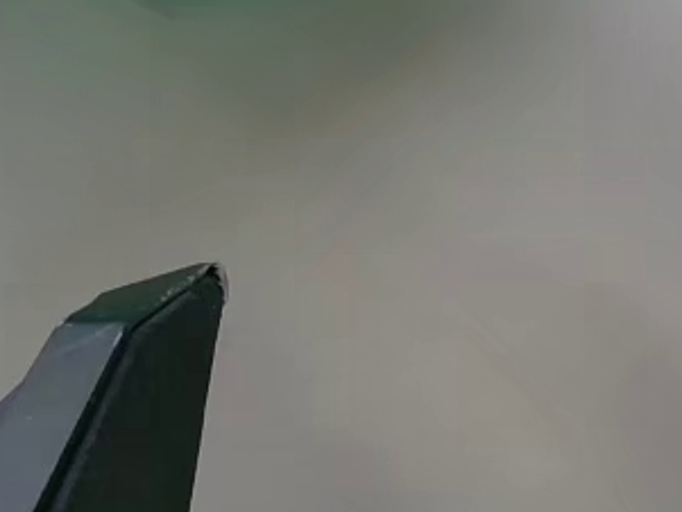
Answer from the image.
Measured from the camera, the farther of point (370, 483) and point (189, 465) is point (370, 483).
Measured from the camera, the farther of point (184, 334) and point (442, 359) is point (442, 359).
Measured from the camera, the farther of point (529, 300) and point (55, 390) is point (529, 300).
